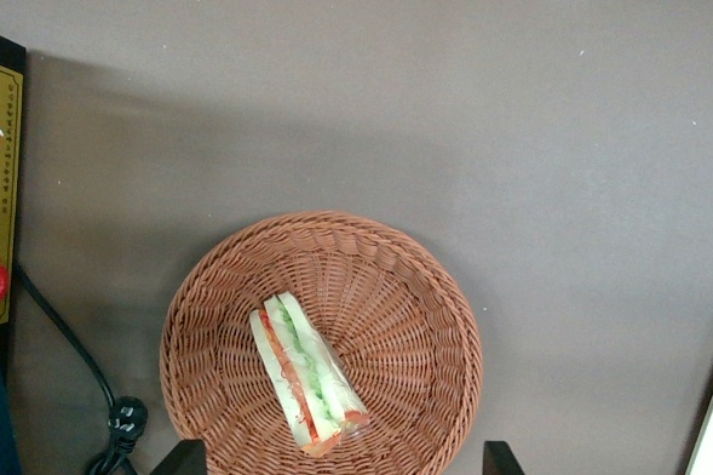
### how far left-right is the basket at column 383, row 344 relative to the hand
1.4 cm right

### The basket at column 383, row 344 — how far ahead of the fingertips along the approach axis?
approx. 29.9 cm

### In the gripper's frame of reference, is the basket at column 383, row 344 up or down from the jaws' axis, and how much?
4.5 cm down

